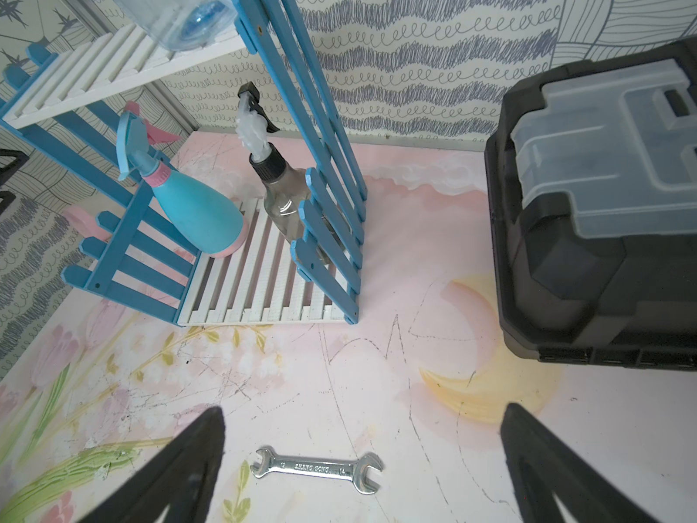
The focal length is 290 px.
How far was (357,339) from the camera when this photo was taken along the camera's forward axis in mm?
368

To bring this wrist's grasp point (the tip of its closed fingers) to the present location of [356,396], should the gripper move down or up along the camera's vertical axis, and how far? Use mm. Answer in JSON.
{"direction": "down", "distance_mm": 96}

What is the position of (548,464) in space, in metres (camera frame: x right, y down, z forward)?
(0.050, 0.047, 0.072)

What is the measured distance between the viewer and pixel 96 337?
1.736 ft

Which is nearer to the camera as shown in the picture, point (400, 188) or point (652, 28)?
point (652, 28)

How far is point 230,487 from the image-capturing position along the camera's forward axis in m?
0.343

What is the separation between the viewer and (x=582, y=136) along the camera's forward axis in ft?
0.606

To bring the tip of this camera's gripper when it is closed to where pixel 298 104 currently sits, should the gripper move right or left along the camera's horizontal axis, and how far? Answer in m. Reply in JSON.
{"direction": "left", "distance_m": 0.047}

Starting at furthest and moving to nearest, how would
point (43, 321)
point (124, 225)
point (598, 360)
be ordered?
point (43, 321) → point (124, 225) → point (598, 360)

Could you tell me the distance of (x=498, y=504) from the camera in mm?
259

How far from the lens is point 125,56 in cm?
25.6

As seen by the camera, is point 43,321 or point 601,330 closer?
point 601,330

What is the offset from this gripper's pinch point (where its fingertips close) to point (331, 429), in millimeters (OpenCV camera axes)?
(-22, 126, 237)

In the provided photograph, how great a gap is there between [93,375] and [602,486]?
0.645 metres

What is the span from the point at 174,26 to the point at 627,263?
317 millimetres

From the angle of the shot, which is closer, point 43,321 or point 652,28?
point 652,28

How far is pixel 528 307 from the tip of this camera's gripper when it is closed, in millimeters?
158

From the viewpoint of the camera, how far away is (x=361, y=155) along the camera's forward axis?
51.4 centimetres

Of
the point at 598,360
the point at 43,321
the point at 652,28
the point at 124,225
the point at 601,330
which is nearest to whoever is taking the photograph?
the point at 601,330

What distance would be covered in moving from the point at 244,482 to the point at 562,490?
36.8cm

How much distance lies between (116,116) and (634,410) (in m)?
0.646

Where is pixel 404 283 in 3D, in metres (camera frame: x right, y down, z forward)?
(0.074, 0.027, 0.379)

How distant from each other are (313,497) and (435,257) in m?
0.286

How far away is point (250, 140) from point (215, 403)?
12.40 inches

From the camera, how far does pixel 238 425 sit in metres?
0.372

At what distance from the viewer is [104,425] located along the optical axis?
440 mm

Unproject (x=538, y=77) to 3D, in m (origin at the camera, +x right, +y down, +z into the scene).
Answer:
(0.152, -0.137, 0.225)
